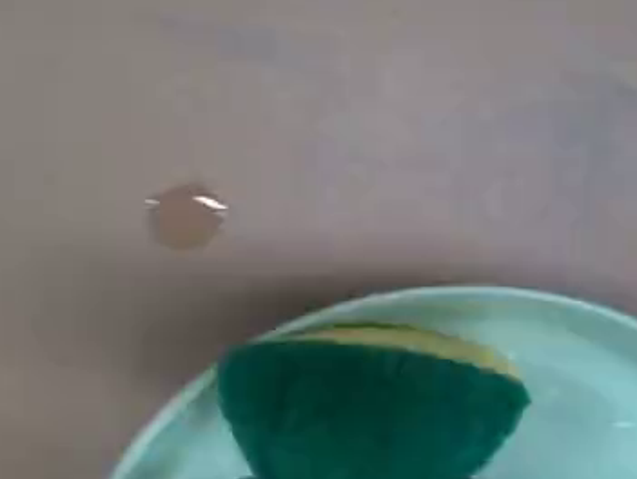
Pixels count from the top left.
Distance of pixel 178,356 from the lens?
18 centimeters
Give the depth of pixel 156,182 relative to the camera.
18 centimeters
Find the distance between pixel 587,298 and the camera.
16 centimeters
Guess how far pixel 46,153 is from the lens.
18 centimeters
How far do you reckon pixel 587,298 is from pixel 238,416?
9 centimeters
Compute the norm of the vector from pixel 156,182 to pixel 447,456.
10 centimeters
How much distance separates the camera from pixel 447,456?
12 centimeters
